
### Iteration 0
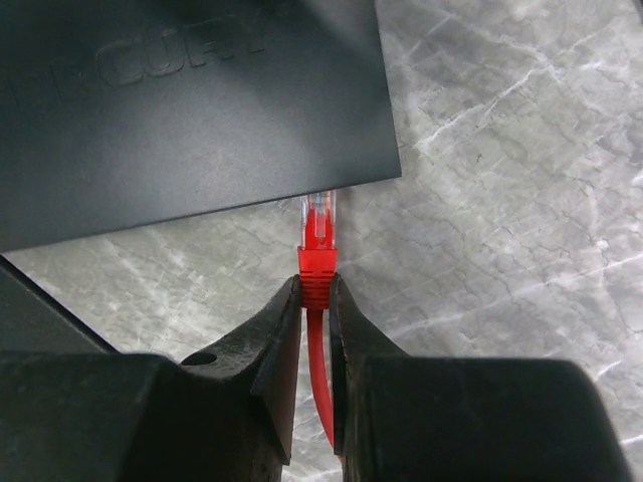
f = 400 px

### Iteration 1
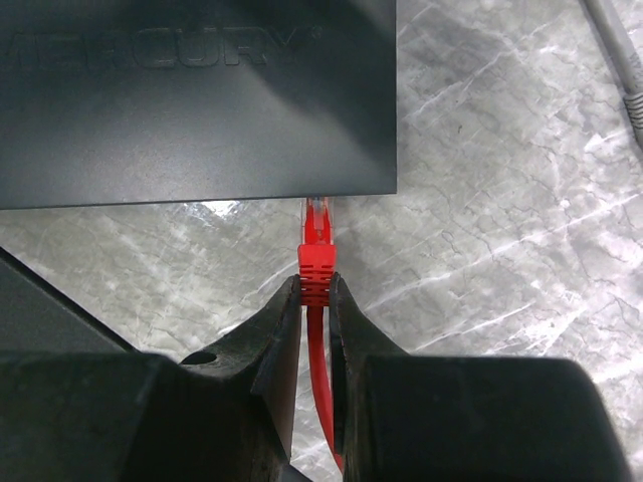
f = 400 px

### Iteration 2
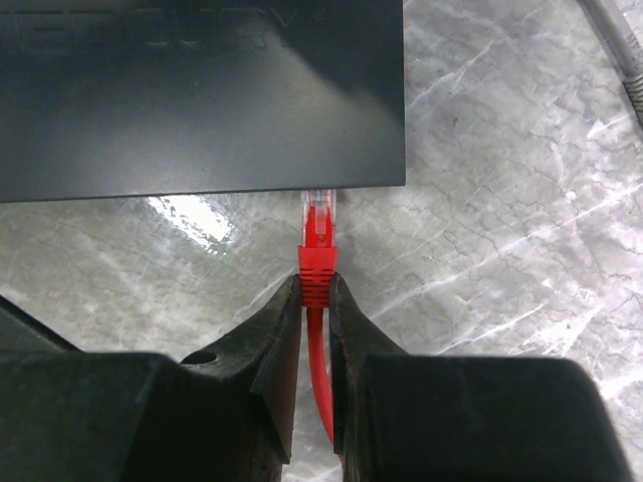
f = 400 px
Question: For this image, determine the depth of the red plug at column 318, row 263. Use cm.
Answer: 14.3 cm

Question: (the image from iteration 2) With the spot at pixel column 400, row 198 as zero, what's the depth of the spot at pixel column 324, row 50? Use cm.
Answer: -3.6 cm

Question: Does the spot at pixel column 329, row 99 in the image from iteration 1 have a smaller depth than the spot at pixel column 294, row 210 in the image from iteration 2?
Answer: Yep

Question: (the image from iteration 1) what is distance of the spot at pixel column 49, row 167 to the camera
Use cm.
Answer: 13.1 cm

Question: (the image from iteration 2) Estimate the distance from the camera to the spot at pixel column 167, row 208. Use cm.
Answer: 15.0 cm

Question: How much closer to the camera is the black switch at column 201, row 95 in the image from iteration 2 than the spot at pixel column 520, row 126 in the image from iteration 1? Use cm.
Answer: 4.3 cm

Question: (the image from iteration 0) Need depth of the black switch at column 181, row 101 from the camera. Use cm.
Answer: 12.0 cm

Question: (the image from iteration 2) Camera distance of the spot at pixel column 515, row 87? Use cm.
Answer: 15.3 cm

